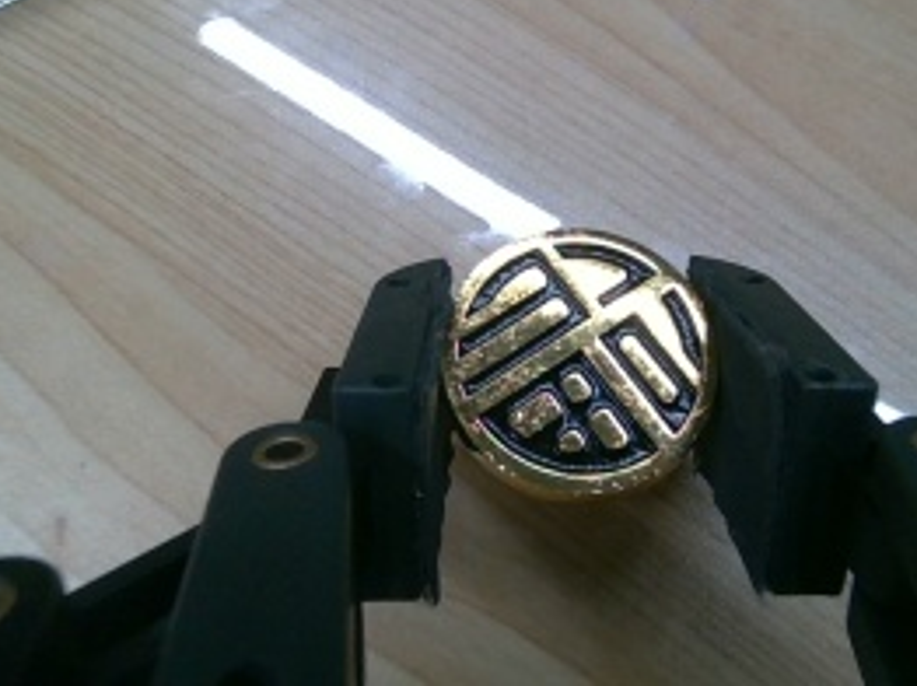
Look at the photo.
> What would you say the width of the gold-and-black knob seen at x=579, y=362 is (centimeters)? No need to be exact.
3 cm
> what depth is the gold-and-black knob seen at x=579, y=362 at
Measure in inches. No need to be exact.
3 in
